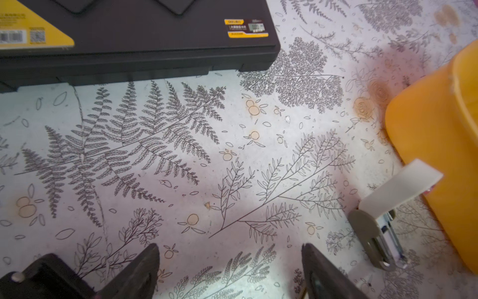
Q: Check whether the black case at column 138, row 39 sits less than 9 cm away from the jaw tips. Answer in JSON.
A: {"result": false}
